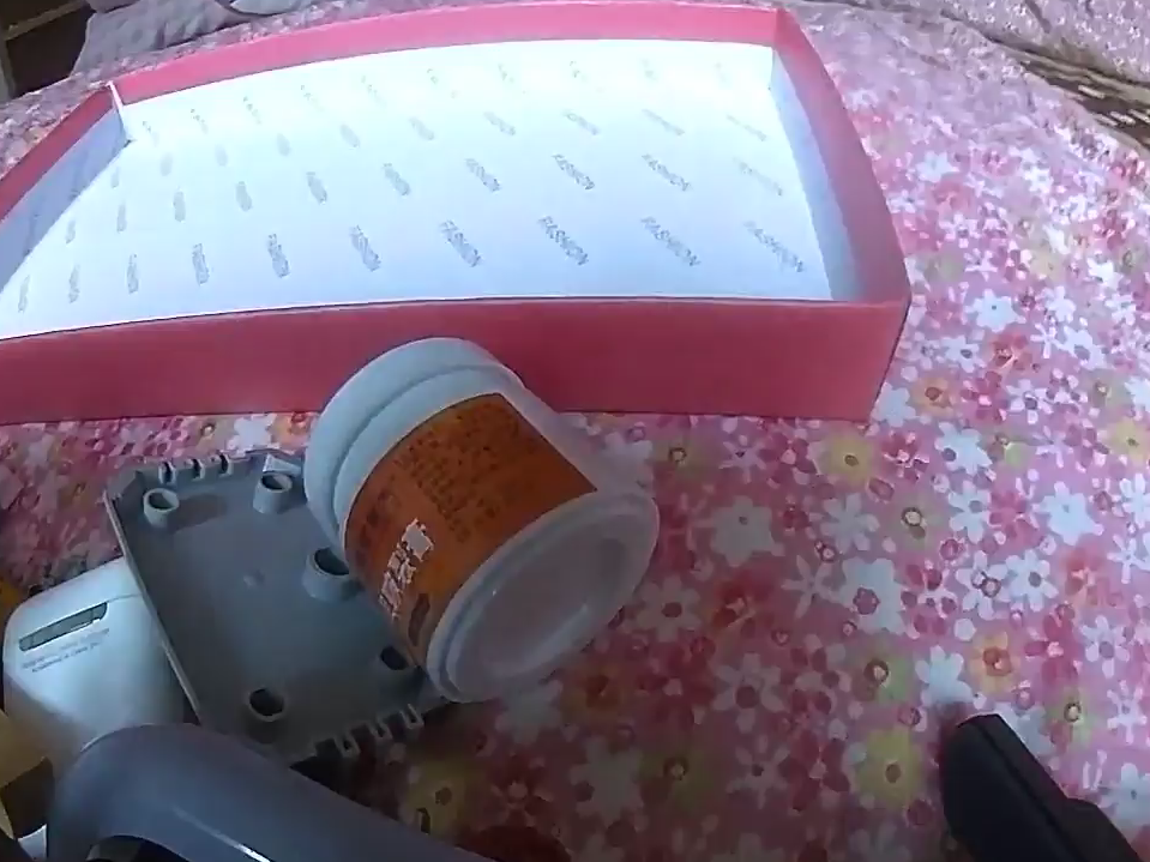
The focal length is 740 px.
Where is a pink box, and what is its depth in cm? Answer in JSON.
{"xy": [217, 368], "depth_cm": 13.2}
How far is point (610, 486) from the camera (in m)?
0.10
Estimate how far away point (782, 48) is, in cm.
21.7
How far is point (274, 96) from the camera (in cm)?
23.5
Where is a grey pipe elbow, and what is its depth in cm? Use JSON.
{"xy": [302, 859], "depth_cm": 6.6}
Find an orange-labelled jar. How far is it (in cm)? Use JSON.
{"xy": [470, 523], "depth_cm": 9.0}
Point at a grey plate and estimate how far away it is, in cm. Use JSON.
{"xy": [242, 595], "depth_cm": 11.0}
